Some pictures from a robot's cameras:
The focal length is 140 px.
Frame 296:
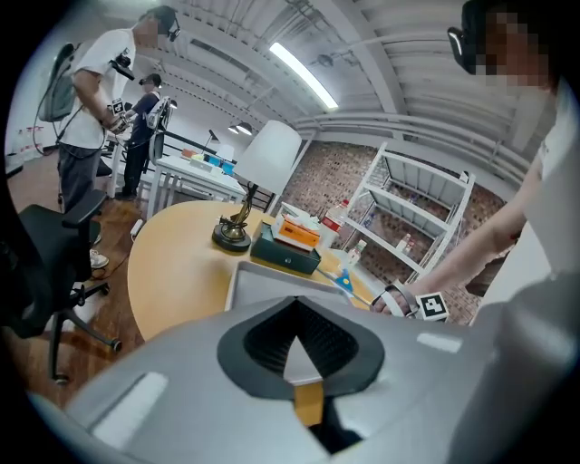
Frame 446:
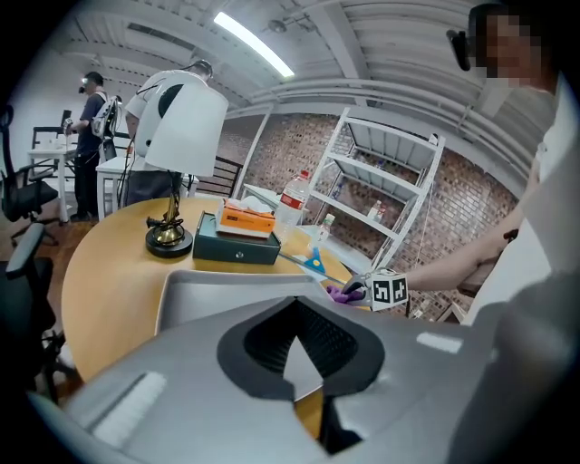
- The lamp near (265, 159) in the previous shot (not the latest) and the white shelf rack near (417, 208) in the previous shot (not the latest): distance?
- roughly 126.4 centimeters
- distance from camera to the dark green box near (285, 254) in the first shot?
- Maybe 44.3 centimeters.
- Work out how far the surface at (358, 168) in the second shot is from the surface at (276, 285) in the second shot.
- My estimate is 132.0 centimeters.
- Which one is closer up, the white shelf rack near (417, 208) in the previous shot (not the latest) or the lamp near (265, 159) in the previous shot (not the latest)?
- It looks like the lamp is nearer.
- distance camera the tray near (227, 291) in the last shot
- That's 26.2 centimeters.
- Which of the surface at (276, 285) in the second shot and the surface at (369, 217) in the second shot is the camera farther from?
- The more distant is the surface at (369, 217) in the second shot.
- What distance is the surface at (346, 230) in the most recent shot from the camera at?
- Looks like 173.7 centimeters.
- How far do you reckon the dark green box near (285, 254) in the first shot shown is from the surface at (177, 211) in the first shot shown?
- That's roughly 40.4 centimeters.
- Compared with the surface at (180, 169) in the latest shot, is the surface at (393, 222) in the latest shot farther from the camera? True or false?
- True.
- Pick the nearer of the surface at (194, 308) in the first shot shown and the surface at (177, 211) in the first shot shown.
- The surface at (194, 308) in the first shot shown is nearer.
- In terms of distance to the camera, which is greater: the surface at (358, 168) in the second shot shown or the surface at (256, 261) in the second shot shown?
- The surface at (358, 168) in the second shot shown.
